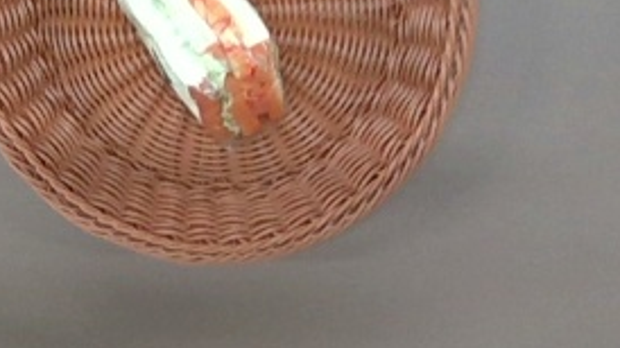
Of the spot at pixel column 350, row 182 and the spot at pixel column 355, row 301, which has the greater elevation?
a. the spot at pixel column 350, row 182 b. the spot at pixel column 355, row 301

a. the spot at pixel column 350, row 182

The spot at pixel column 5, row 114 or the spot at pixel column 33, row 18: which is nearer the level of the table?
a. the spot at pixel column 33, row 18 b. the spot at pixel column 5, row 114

a. the spot at pixel column 33, row 18

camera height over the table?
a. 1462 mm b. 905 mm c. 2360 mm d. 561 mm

d. 561 mm

